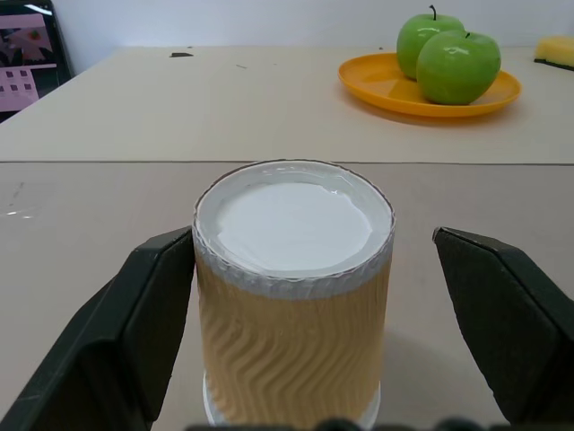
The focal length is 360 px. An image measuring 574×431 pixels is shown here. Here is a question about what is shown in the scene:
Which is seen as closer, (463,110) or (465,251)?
(465,251)

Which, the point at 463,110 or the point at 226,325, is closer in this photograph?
the point at 226,325

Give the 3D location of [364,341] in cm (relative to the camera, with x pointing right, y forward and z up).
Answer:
(2.0, 9.4, -3.4)

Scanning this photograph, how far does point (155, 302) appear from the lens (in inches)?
2.74

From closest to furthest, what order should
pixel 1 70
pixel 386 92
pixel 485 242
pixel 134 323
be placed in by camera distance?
pixel 134 323 < pixel 485 242 < pixel 386 92 < pixel 1 70

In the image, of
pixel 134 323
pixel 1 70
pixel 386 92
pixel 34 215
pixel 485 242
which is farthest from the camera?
pixel 1 70

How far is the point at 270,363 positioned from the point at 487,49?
36.6cm

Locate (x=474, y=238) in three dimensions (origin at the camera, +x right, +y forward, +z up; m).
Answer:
(0.045, 0.086, -0.006)

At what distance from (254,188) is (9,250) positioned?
0.185 m

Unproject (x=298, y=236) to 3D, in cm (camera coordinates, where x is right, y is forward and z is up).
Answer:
(0.2, 9.1, -0.5)

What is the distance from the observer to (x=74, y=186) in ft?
0.864

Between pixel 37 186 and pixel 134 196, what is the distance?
3.19 inches

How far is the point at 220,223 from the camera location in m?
0.094

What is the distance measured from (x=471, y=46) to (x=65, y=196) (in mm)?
371

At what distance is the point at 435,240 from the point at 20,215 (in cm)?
25.8

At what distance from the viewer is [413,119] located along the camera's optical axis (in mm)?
347

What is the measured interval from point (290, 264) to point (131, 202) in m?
0.198

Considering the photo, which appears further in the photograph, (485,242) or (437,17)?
(437,17)

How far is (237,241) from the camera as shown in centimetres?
8.7

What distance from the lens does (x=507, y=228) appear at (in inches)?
8.53

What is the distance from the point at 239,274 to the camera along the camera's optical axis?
0.079 metres

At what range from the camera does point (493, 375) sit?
0.245ft

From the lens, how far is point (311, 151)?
0.983 feet
